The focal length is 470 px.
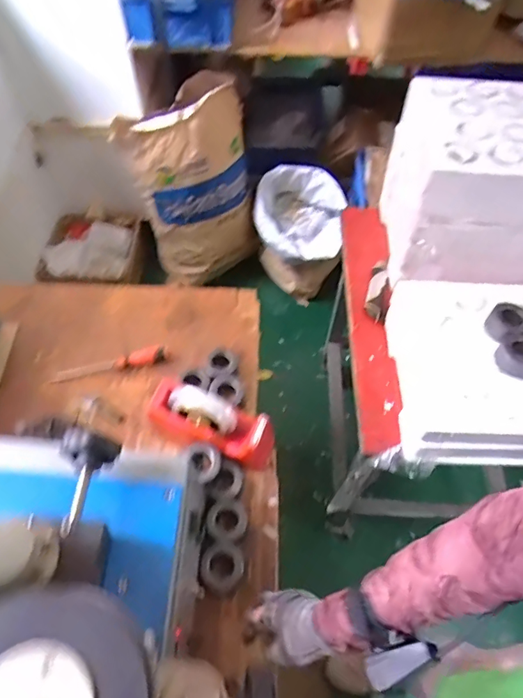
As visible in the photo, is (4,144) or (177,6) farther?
(4,144)

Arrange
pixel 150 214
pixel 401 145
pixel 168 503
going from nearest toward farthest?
pixel 168 503 < pixel 401 145 < pixel 150 214

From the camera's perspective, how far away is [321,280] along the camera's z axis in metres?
1.663

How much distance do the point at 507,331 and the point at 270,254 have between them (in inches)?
41.25

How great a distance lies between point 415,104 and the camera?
2.909ft

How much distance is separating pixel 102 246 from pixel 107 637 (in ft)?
4.953

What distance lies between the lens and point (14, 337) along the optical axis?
2.991ft

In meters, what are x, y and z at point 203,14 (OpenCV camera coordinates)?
(-0.153, -0.881, 1.238)

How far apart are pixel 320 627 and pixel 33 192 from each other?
5.510 feet

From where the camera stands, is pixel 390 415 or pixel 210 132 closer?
pixel 390 415

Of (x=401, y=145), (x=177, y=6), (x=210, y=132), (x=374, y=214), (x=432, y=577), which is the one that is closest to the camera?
(x=432, y=577)

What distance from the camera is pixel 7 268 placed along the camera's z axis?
4.307 feet

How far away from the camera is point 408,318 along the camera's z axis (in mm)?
830

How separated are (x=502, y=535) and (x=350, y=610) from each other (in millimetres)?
185

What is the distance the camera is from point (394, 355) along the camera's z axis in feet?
2.800

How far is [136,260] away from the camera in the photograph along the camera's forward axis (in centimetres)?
162.0

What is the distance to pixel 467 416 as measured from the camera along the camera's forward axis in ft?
2.195

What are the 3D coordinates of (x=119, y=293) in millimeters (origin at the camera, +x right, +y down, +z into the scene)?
(-284, -110, 938)

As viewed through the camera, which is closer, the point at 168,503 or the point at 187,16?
the point at 168,503

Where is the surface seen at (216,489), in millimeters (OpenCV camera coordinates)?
(-69, 215, 720)

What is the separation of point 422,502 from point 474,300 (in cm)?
60.1

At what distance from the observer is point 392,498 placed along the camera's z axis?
46.58 inches

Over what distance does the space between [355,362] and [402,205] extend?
327 millimetres
